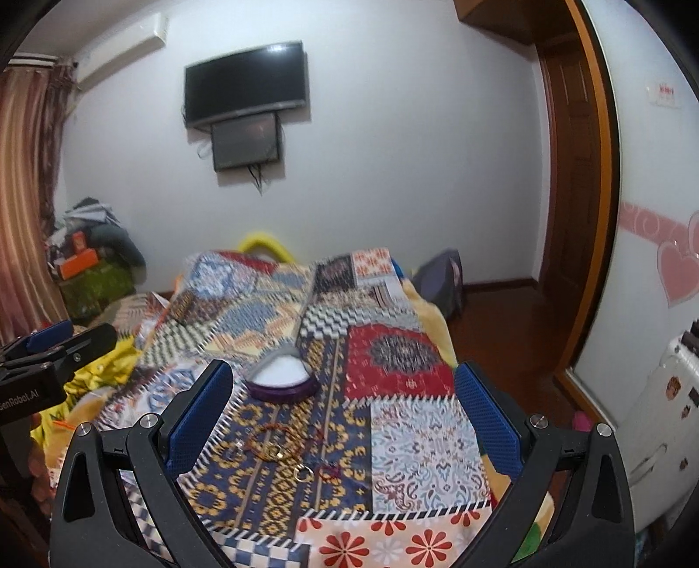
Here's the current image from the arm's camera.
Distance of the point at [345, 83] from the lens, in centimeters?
approximately 122.1 cm
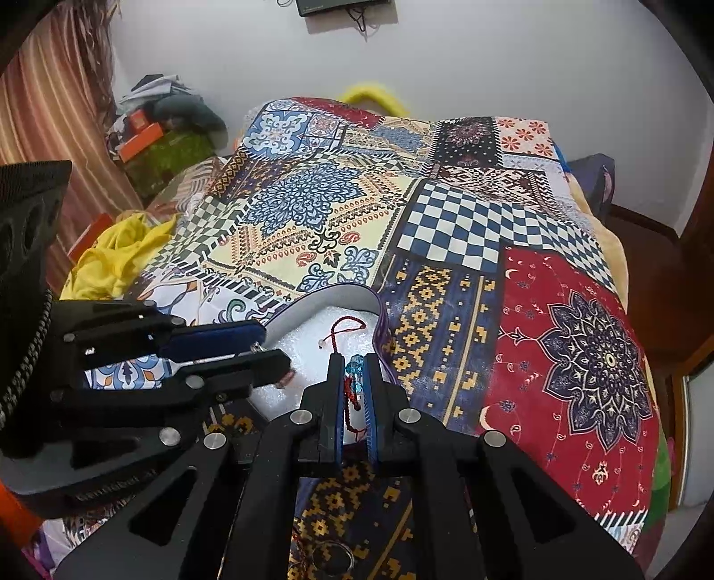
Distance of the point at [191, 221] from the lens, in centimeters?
approximately 42.2 cm
